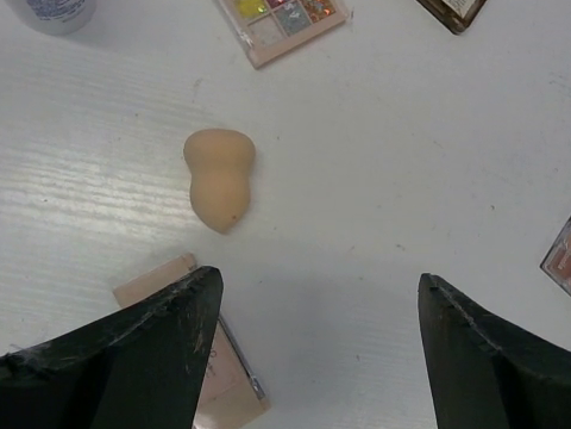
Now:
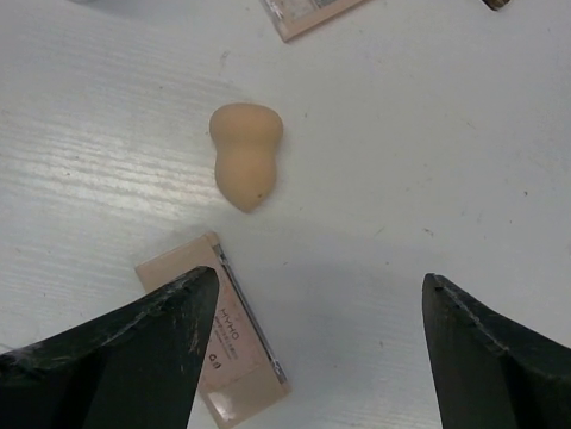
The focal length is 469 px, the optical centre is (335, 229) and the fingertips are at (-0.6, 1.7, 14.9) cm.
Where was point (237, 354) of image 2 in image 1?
[215, 372]
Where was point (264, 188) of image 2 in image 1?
[238, 210]
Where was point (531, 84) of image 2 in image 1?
[493, 103]
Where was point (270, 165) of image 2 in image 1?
[244, 187]
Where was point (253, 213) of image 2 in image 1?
[229, 234]
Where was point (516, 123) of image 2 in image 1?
[481, 141]
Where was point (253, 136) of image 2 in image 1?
[226, 159]
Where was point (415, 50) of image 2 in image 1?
[382, 74]
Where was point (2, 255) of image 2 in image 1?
out of view
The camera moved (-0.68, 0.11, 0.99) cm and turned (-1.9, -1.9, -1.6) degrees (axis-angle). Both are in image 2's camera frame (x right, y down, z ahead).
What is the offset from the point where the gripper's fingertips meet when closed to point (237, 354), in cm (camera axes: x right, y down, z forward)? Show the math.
Match in image 1: (215, 372)
Lens distortion: small
Without the rotation = (215, 372) rotated by (1.9, 1.9, 1.6) degrees = (229, 351)
Disparity in x = 229 - 237 = -8 px, too small to triangulate
Depth ≈ 26.2 cm
Right of the camera = (x - centre x) × depth / focal length = (237 - 335) × 26.2 / 469 = -5.5 cm
Down from the camera = (y - centre y) × depth / focal length = (354 - 229) × 26.2 / 469 = 7.0 cm
From the fingertips = (right, down, depth) - fingertips = (-5.5, 7.0, 26.2) - (-0.6, 1.7, 14.9) = (-4.9, 5.3, 11.3) cm
Between the fingers? no
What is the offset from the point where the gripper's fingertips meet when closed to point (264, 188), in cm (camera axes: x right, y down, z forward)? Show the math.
Match in image 1: (238, 210)
Lens distortion: small
Without the rotation = (238, 210) rotated by (1.9, 1.9, 1.6) degrees = (255, 192)
Disparity in x = 255 - 264 = -9 px, too small to triangulate
Depth ≈ 25.1 cm
Right of the camera = (x - centre x) × depth / focal length = (264 - 335) × 25.1 / 469 = -3.8 cm
Down from the camera = (y - centre y) × depth / focal length = (188 - 229) × 25.1 / 469 = -2.2 cm
From the fingertips = (right, down, depth) - fingertips = (-3.8, -2.2, 25.1) - (-0.6, 1.7, 14.9) = (-3.2, -3.9, 10.2) cm
Between the fingers? no
